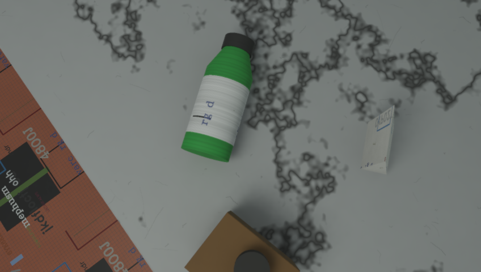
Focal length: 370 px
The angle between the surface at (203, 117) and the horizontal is 20°.
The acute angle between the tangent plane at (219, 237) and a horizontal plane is 0°.
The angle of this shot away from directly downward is 10°.
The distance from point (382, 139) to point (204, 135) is 0.150 m.
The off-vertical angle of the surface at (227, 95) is 73°.
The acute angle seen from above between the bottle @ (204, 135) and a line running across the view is 74°.
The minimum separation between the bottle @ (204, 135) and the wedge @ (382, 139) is 0.119 m.
